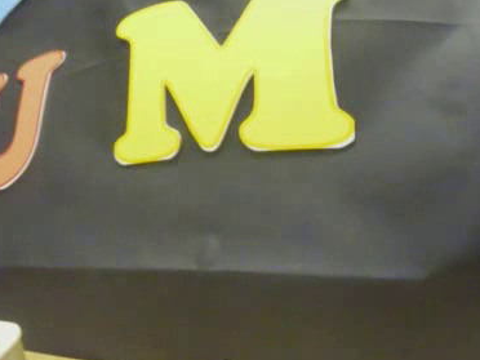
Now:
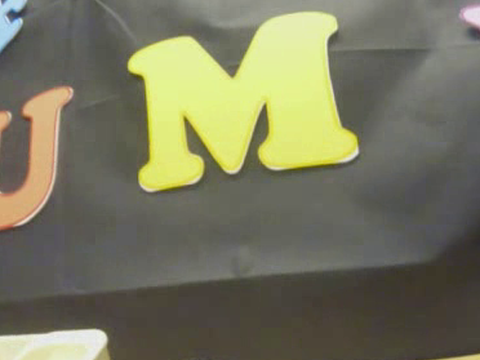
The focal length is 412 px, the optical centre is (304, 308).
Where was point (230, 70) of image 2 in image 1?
[219, 36]
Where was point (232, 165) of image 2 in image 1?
[210, 142]
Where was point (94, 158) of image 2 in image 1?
[77, 125]
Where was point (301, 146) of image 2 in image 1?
[287, 125]
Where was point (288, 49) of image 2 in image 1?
[286, 15]
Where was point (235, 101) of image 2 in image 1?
[221, 70]
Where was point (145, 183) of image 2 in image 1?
[119, 156]
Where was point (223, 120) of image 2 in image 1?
[206, 91]
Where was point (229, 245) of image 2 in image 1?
[196, 233]
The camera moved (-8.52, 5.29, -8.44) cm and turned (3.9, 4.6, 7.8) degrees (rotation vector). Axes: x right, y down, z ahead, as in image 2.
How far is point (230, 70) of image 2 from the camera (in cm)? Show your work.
Match in image 1: (219, 36)
Lens distortion: too large to triangulate
Depth ≈ 53.9 cm
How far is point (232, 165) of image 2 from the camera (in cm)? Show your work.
Match in image 1: (210, 142)
Lens distortion: too large to triangulate
Depth ≈ 58.3 cm
